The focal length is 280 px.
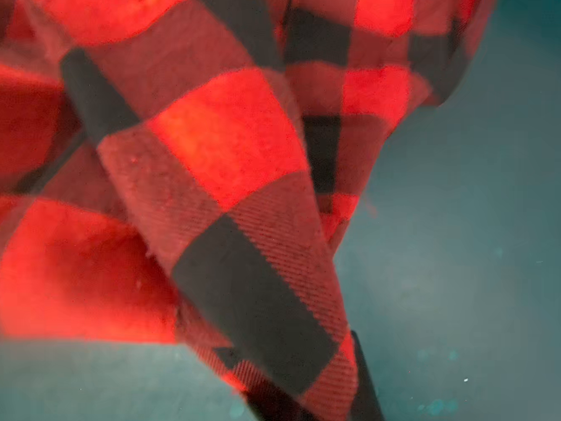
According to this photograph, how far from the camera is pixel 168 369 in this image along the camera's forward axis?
0.237 m

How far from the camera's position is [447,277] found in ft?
0.768

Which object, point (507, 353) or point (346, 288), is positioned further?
point (507, 353)

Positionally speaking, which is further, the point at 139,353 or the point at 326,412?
the point at 139,353

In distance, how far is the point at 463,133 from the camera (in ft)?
0.658

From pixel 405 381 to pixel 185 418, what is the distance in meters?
0.190

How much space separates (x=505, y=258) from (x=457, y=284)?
53mm

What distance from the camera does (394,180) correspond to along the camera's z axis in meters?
0.207

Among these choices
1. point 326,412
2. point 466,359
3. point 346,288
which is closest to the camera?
point 326,412

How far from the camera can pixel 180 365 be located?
0.778 ft

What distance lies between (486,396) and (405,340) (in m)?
0.129

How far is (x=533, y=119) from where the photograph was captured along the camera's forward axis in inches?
7.92

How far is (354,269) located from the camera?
22.5cm

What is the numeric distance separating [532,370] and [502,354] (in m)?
0.053

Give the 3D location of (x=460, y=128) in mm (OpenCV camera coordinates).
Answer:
(143, -61, 199)

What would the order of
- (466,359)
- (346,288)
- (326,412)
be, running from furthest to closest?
(466,359) > (346,288) > (326,412)

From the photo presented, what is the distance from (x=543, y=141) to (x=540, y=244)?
0.093 metres

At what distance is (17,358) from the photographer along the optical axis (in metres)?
0.226

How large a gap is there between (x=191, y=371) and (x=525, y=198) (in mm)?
311

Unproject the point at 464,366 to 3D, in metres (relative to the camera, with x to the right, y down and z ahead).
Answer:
(0.183, 0.145, 0.262)

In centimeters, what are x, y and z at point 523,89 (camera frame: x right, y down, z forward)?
(19.9, -9.3, 19.4)

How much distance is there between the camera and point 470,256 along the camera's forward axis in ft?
0.756

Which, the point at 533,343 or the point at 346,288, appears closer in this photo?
the point at 346,288
